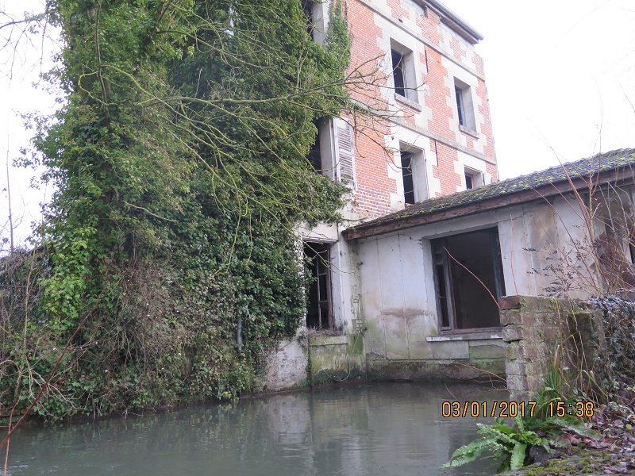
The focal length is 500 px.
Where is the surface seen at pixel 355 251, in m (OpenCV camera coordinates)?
(0.86, 0.31, 11.20)

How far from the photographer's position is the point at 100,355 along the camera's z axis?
22.8 ft

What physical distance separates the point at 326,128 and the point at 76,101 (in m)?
5.64

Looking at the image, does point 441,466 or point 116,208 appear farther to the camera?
point 116,208

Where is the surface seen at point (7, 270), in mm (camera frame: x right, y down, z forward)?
(-4504, 467, 7270)

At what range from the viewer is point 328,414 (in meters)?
6.62

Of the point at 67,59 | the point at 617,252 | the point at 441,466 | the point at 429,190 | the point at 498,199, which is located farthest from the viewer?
the point at 429,190

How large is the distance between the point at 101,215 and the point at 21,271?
4.42 feet

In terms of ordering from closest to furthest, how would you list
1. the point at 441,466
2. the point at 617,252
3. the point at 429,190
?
the point at 441,466 < the point at 617,252 < the point at 429,190

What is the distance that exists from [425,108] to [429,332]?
6.74 metres

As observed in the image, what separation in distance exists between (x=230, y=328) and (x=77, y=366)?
2512 mm

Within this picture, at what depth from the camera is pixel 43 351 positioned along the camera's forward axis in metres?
6.45

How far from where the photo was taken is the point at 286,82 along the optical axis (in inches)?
384

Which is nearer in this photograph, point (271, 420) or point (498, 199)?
point (271, 420)

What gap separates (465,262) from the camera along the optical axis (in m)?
14.7

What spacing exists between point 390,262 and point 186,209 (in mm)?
4478

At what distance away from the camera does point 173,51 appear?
25.4 feet

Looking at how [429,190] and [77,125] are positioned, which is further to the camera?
[429,190]

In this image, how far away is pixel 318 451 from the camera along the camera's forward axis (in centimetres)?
459

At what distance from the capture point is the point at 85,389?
6730mm

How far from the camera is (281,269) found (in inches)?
377

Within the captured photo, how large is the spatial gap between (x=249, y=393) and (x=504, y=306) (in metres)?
5.75

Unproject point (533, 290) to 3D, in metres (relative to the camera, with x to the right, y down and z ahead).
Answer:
(3.63, 0.89, 8.42)
